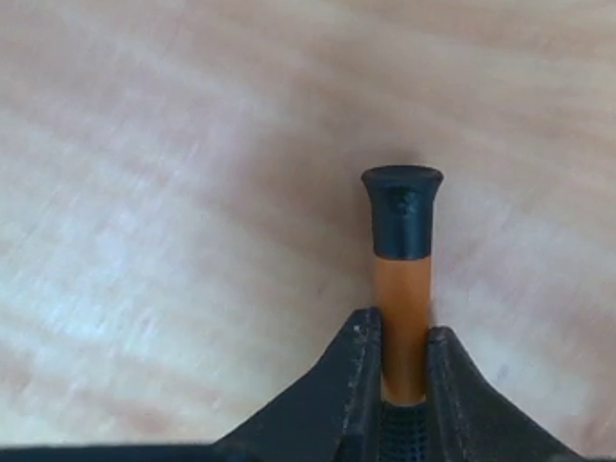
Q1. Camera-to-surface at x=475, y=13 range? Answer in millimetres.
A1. The depth is 139 millimetres.

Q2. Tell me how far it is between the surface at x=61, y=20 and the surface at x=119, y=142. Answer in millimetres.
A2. It's about 24 millimetres.

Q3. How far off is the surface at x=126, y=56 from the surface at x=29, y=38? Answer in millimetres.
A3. They're about 17 millimetres apart.

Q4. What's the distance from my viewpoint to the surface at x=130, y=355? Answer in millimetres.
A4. Approximately 152 millimetres.

